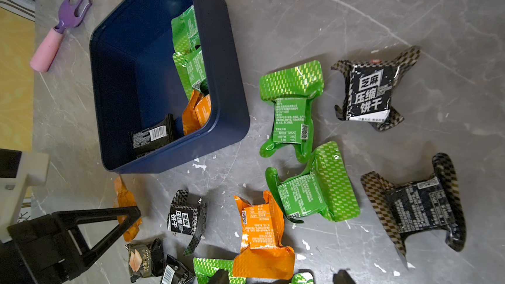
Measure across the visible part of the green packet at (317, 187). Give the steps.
Physical size: about 7.1 cm
Endpoints: (277, 201), (348, 177)
Size in pixels = sqrt((348 - 277)^2 + (201 - 177)^2) = 75 px
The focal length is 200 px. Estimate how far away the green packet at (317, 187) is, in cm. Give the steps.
Depth = focal length * physical size / size in pixels = 200 * 7.1 / 75 = 18.9 cm
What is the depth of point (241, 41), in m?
0.241
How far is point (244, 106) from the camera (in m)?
0.227
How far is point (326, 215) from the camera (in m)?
0.187
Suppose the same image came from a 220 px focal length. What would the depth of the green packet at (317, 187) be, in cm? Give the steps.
Depth = focal length * physical size / size in pixels = 220 * 7.1 / 75 = 20.8 cm
